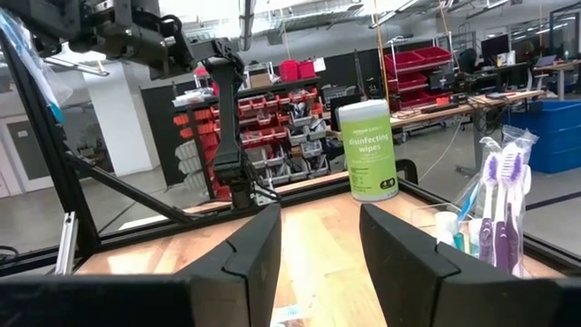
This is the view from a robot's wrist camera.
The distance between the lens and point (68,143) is 0.63 meters.
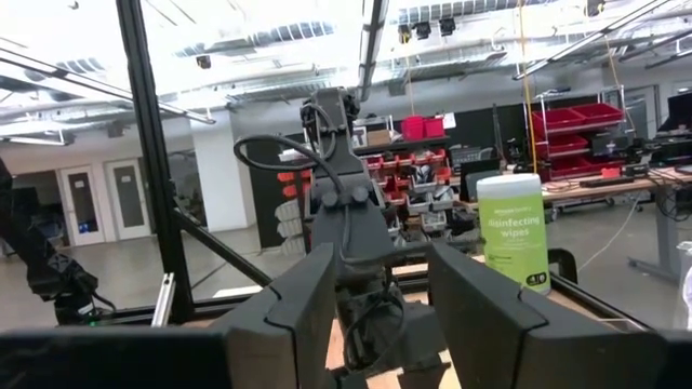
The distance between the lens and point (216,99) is 5.27 meters.
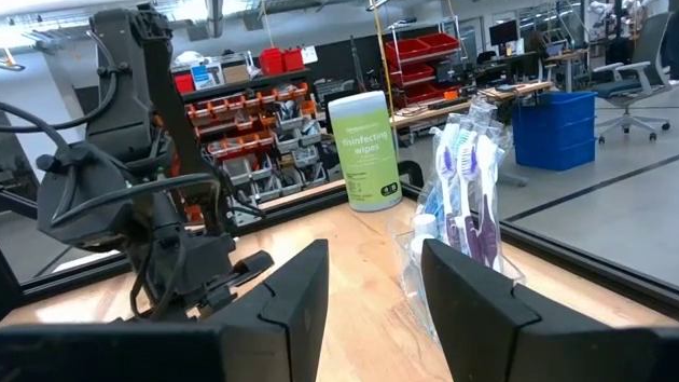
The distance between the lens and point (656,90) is 3.16 meters.
